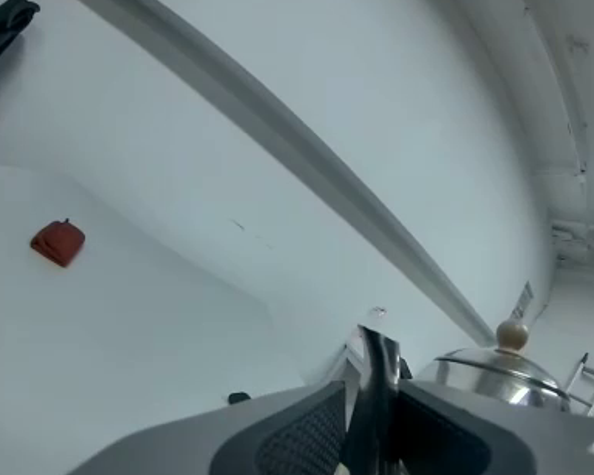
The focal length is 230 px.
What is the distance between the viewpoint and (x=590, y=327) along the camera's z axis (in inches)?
46.26

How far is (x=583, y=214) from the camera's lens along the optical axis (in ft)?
4.134

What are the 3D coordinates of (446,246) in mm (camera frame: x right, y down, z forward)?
(906, 36, 1238)

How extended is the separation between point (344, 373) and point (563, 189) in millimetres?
2743

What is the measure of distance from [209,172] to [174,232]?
29.0 centimetres

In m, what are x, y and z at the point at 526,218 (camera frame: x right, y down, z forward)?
(2.104, -0.267, 1.514)

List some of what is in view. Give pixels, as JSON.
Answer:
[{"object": "lid", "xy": [500, 365]}]

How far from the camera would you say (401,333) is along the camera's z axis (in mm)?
1400

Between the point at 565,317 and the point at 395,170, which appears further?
the point at 565,317

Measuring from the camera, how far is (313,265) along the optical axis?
3.907 feet

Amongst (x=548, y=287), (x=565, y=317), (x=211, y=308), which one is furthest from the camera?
(x=548, y=287)

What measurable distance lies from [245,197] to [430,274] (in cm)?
125.0

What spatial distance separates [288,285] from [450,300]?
1.293 m

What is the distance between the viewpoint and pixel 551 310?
5.693ft

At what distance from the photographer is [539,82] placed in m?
1.028

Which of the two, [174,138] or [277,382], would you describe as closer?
[277,382]

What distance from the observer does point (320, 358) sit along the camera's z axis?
1263 millimetres

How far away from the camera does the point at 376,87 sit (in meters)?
1.017
